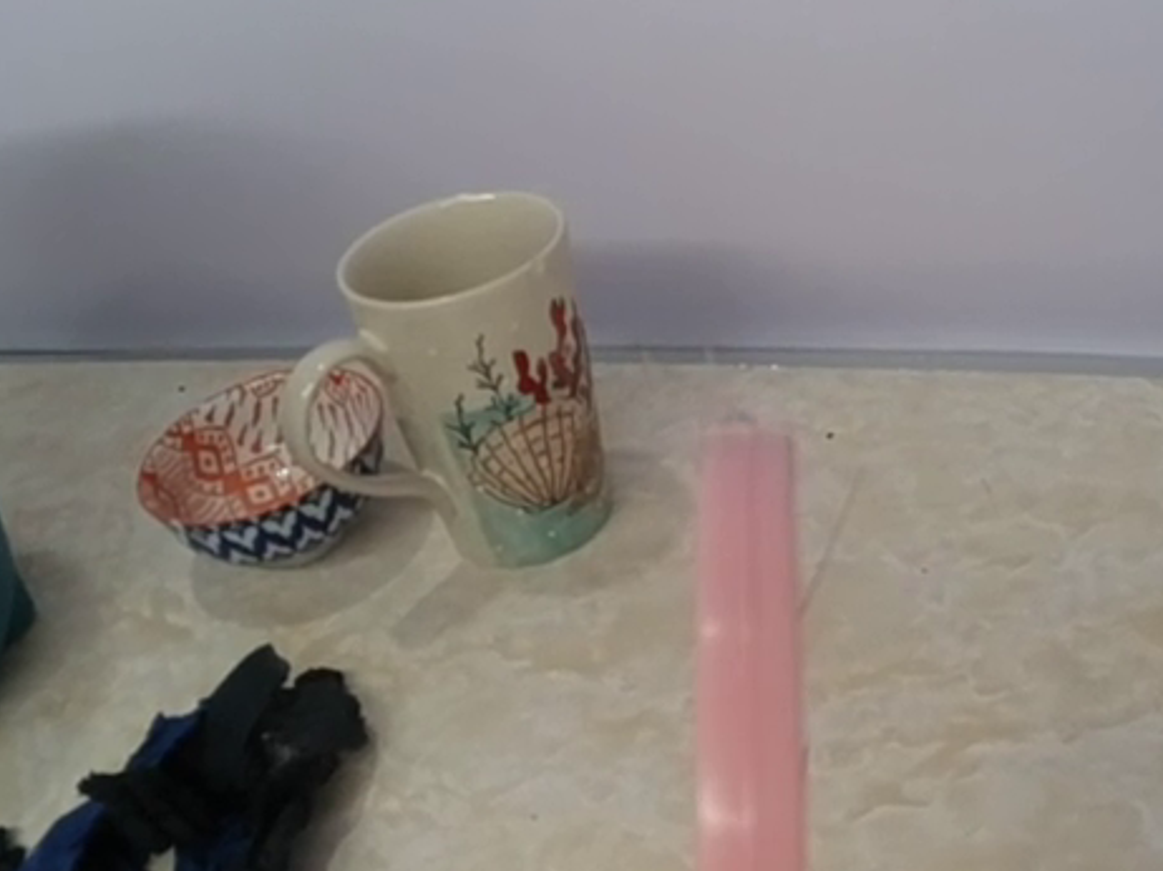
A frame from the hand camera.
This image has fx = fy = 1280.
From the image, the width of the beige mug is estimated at 0.125 m.
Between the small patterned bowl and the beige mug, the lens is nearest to the beige mug.
